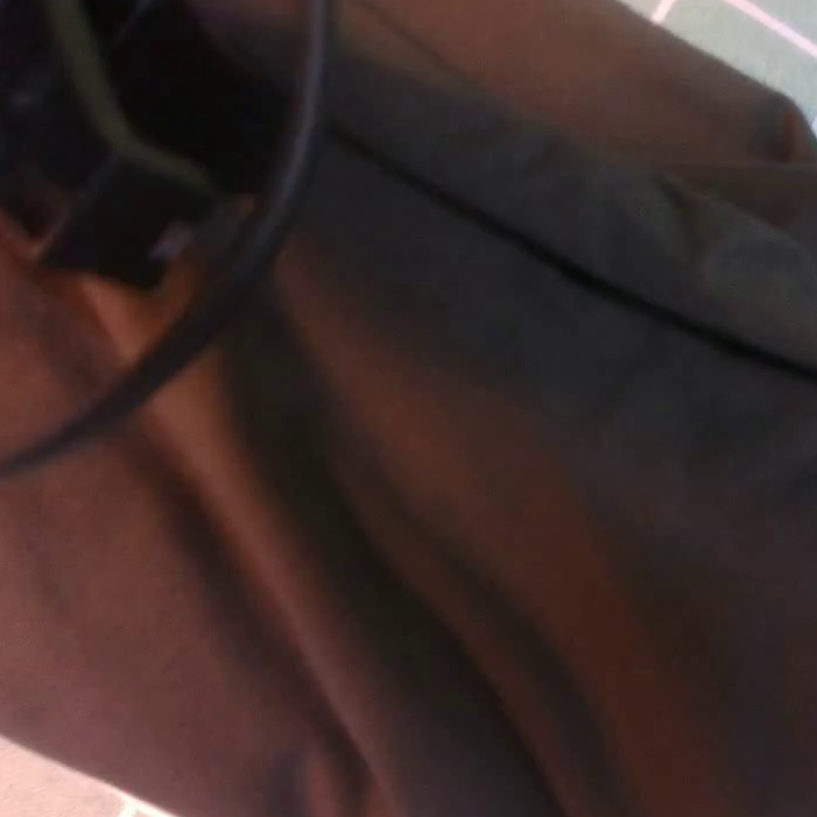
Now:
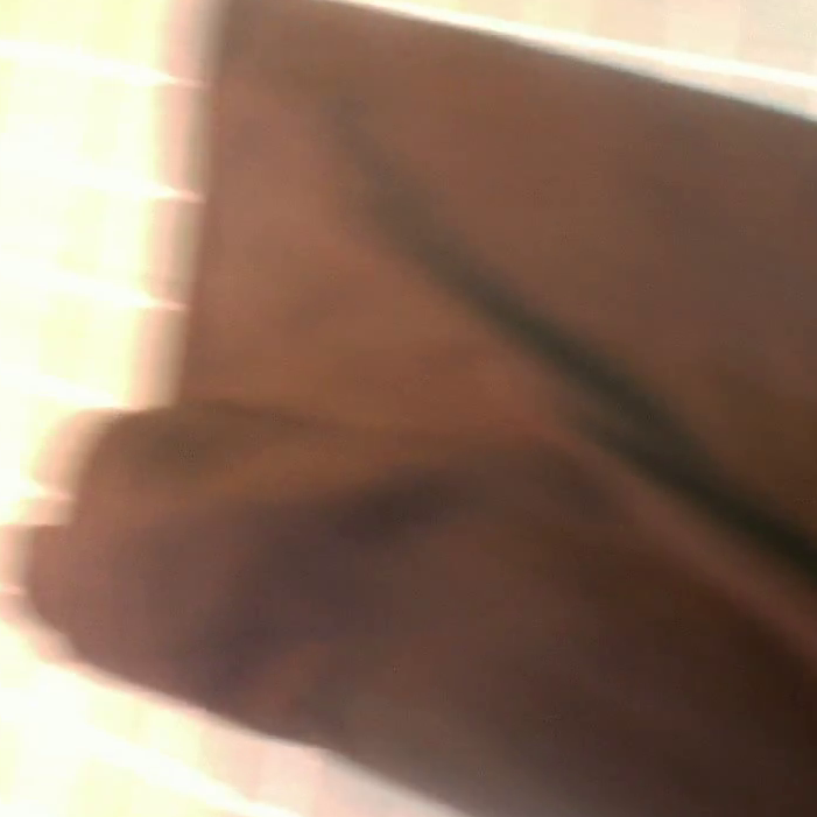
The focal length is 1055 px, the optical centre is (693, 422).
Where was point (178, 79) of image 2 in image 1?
out of view
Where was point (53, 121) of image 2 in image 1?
out of view
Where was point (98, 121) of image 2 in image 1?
out of view
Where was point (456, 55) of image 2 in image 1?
out of view
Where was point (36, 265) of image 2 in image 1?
out of view
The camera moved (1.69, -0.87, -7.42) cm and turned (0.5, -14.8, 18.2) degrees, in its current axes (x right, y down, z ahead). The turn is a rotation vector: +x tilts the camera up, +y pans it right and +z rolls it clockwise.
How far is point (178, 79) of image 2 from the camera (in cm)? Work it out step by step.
Match in image 1: out of view, so can't triangulate
Estimated depth ≈ 38.7 cm
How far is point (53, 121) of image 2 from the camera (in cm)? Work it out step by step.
Match in image 1: out of view, so can't triangulate
Estimated depth ≈ 40.3 cm
